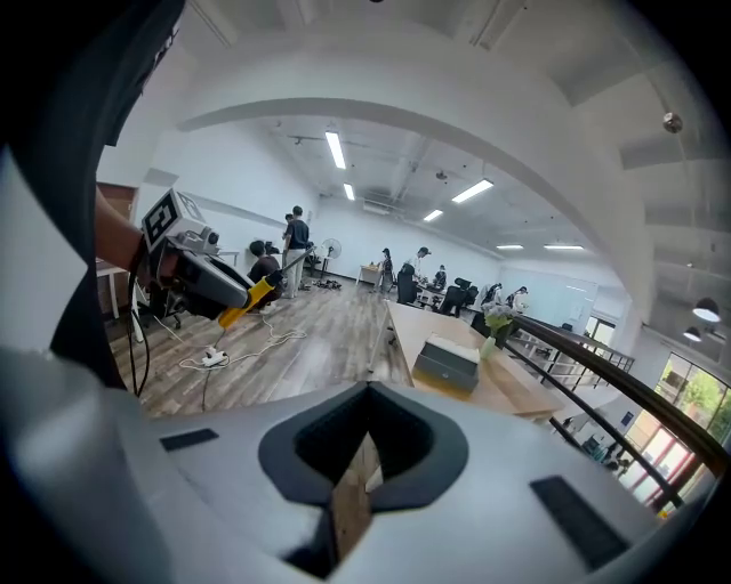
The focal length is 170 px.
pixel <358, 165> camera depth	3.85 m
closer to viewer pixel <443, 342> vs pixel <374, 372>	Pixel <443, 342>
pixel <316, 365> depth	1.60 m
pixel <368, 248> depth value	6.09 m
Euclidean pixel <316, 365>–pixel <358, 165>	4.63 m
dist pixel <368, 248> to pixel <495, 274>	5.13 m
